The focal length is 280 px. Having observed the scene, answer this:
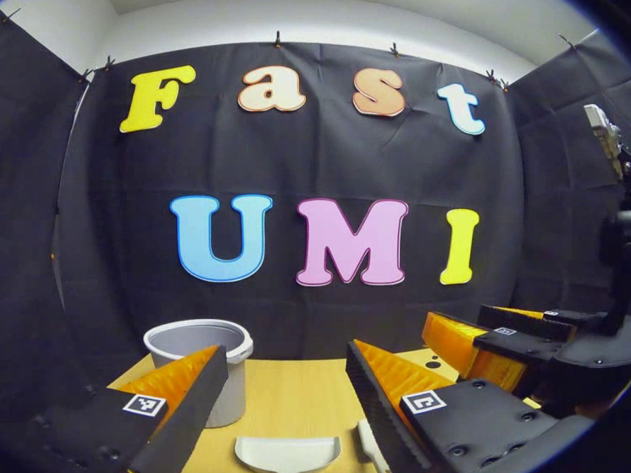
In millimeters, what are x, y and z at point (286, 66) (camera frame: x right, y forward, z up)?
(-59, 568, 498)

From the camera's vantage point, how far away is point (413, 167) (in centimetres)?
61.6

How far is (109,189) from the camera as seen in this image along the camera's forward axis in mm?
536

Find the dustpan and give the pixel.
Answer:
(288, 455)

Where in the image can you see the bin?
(202,345)

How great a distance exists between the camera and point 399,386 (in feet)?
0.263

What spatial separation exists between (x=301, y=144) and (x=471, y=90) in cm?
59.5

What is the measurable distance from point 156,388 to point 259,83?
705 mm

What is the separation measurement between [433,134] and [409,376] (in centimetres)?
70.1

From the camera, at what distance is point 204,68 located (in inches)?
21.63

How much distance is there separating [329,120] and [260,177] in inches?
8.78

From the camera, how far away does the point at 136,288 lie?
550 millimetres

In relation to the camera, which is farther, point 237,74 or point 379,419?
point 237,74

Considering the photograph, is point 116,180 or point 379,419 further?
point 116,180

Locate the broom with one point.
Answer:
[372, 448]

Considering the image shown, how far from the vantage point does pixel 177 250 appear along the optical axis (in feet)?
1.865

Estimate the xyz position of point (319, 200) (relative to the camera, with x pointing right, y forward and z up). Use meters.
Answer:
(0.010, 0.593, 0.089)

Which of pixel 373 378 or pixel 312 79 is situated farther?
pixel 312 79

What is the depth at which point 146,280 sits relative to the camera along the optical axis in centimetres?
55.5

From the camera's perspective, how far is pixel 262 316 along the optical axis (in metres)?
0.593
